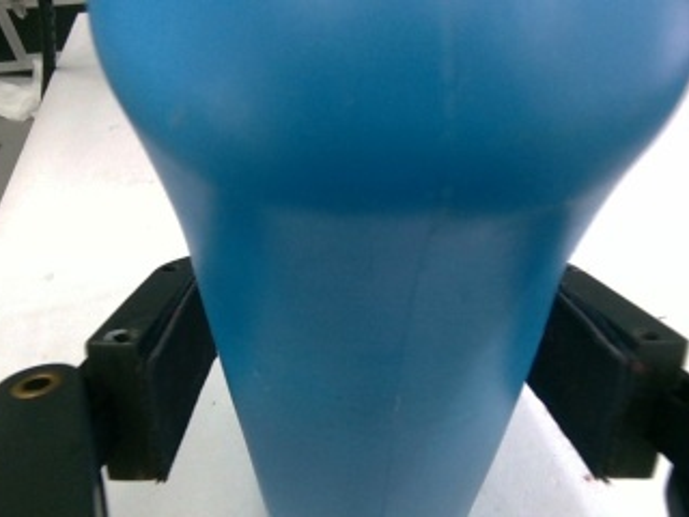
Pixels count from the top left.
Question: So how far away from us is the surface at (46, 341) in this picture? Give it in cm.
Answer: approx. 19.9 cm

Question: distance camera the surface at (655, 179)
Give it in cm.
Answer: approx. 28.7 cm

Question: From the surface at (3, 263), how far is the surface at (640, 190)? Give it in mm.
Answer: approx. 354 mm

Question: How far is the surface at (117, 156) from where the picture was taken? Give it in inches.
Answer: approx. 11.9 in

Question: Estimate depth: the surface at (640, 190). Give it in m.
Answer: approx. 0.279 m

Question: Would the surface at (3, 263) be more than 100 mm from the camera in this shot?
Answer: yes

